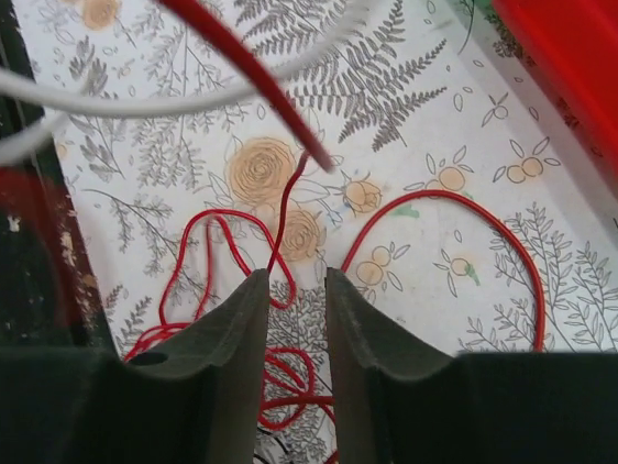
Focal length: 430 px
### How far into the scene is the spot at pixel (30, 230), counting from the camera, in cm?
about 26.7 centimetres

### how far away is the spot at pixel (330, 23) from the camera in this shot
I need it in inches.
about 9.6 inches

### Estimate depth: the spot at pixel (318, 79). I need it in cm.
about 23.9 centimetres

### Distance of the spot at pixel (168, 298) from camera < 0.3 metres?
yes

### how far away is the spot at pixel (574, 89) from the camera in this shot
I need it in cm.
about 17.7 centimetres

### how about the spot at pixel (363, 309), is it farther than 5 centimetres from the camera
yes

